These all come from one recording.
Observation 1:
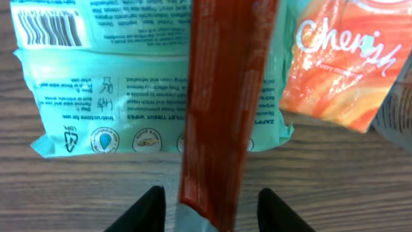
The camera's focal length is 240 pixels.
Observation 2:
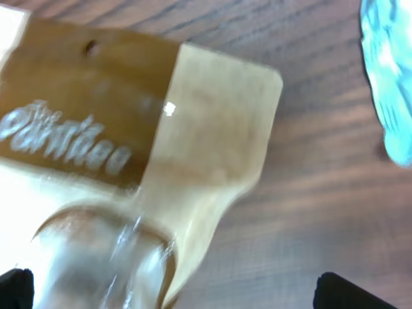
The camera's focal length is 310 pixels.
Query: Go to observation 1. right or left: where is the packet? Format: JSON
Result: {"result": "right"}
